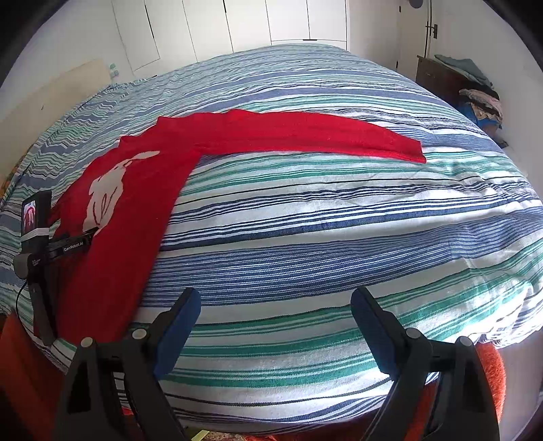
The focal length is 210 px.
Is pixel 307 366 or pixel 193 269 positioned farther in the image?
pixel 193 269

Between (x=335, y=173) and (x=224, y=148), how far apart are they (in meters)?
0.161

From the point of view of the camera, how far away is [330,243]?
0.566 feet

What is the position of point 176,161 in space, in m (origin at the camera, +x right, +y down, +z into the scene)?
(-0.151, -0.111, 0.286)

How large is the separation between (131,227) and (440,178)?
397 mm

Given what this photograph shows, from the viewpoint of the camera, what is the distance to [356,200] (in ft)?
0.644

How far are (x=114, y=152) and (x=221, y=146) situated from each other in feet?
1.152

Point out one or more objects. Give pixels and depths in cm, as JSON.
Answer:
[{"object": "bare bed cover", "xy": [339, 231], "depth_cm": 17.9}, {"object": "sweater", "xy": [135, 217], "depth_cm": 22.1}]

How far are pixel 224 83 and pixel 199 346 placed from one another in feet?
2.256

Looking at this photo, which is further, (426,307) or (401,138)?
(401,138)

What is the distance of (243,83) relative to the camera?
0.485 meters

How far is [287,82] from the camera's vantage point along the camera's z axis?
43.5 centimetres

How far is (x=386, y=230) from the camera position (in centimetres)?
17.2

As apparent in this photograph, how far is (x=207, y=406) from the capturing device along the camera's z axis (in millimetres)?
98

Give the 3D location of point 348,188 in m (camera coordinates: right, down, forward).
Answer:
(0.080, -0.047, 0.209)

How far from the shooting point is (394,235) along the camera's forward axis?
6.57 inches

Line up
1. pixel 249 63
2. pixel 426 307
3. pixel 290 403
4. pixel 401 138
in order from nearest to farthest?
pixel 290 403, pixel 426 307, pixel 401 138, pixel 249 63

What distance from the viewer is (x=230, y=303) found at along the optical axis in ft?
0.495
